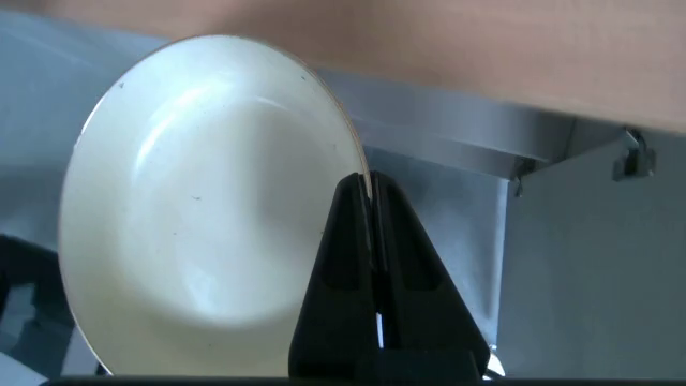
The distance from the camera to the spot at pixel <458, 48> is 7.0 in.
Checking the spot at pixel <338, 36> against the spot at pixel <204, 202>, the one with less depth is the spot at pixel <204, 202>.
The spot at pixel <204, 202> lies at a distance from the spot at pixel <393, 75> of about 4.5 in.
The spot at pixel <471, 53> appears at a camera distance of 6.9 in.
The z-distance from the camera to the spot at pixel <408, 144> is 31.0 in.
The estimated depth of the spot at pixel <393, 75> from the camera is 7.3 in.
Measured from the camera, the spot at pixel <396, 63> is 7.3 in away.
